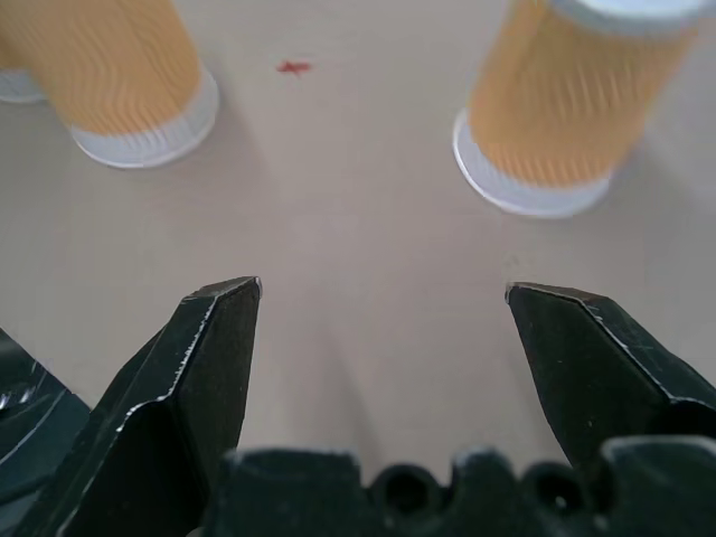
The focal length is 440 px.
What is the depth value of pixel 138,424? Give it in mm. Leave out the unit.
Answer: 56
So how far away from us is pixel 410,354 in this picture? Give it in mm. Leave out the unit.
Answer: 167
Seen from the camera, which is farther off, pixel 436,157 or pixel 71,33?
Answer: pixel 436,157
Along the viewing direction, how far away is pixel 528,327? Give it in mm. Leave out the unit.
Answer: 94
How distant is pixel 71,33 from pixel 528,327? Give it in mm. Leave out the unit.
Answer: 174
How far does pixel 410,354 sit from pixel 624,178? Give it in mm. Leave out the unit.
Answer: 129
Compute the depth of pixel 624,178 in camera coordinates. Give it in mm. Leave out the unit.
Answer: 198
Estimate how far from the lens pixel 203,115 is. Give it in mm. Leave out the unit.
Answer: 214
